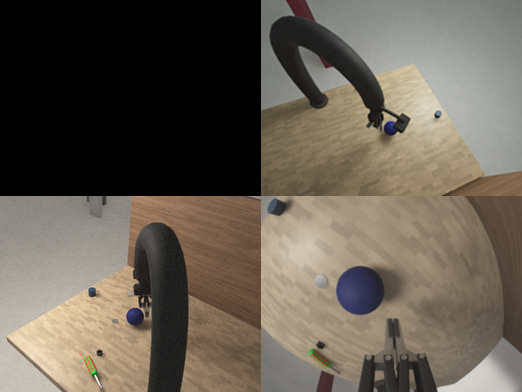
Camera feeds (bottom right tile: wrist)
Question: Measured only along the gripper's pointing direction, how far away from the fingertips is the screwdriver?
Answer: 16 mm

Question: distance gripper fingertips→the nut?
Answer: 199 mm

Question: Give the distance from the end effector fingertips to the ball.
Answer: 56 mm

